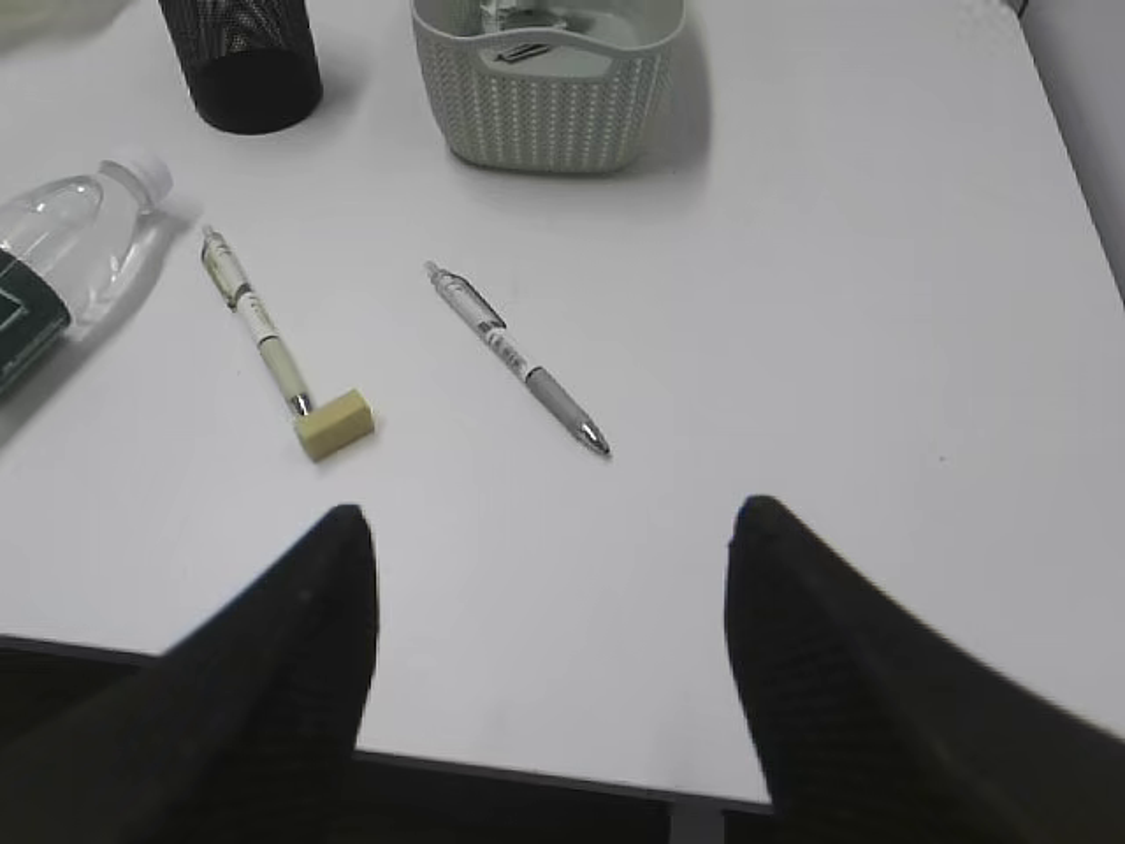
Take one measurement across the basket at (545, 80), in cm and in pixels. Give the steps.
Actual size ≈ 12.7 cm
Opposite edges: (426, 87), (663, 87)
Size in the image = 663 - 426 = 237 px
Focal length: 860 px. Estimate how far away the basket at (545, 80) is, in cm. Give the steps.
Depth = focal length * actual size / size in the image = 860 * 12.7 / 237 = 46.1 cm
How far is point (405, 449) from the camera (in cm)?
39.1
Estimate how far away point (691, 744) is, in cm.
32.2
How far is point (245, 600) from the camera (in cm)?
9.2
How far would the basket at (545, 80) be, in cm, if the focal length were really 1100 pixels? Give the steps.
Depth = focal length * actual size / size in the image = 1100 * 12.7 / 237 = 58.9 cm
